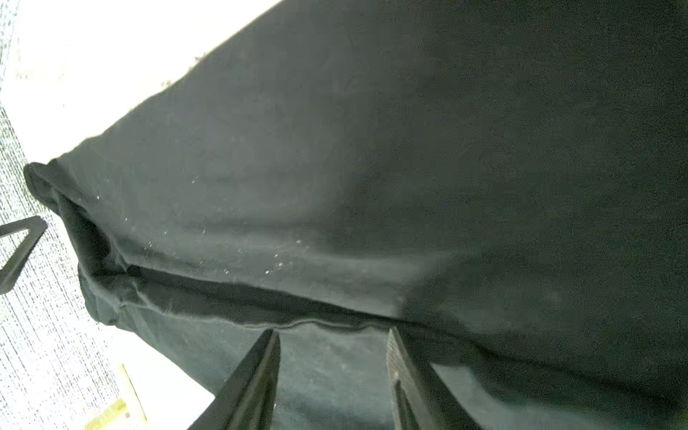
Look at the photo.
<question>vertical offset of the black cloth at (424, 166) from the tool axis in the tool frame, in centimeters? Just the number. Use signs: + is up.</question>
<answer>6.3</answer>
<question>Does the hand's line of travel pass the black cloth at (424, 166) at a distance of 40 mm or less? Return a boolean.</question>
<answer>False</answer>
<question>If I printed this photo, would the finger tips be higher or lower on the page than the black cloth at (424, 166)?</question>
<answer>Lower</answer>
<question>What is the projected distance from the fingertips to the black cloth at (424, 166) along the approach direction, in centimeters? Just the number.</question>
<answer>1.9</answer>
